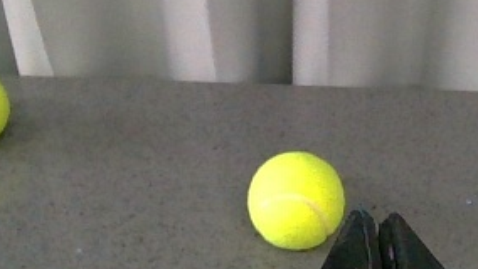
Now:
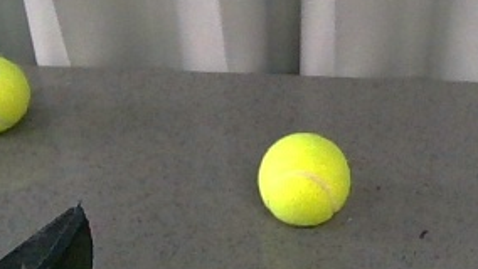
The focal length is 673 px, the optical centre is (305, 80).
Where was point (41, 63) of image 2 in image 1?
[22, 72]
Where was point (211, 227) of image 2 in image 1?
[198, 251]
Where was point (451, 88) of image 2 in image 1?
[449, 98]
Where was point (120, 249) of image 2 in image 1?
out of view
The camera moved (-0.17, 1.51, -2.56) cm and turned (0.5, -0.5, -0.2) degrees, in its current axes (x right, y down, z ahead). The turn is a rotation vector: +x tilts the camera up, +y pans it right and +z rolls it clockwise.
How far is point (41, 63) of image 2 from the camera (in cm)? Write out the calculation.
Match in image 1: (22, 72)
Lens distortion: small
Corrected for the turn = (22, 72) rotated by (-0.5, 0.5, 0.2) degrees = (29, 77)
Disparity in y = 77 - 63 = 14 px
Pixels from centre = 77 - 80 = -3 px
Depth = (focal length * move down - pixels from centre * move ahead) / disparity = (673 * 1.51 - (-3) * (-2.56)) / 14 = (1016.23 - 7.68) / 14 = 1008.55 / 14 = 72.0 cm
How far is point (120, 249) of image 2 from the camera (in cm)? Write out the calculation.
Match in image 1: out of view, so can't triangulate
Depth ≈ 48.1 cm
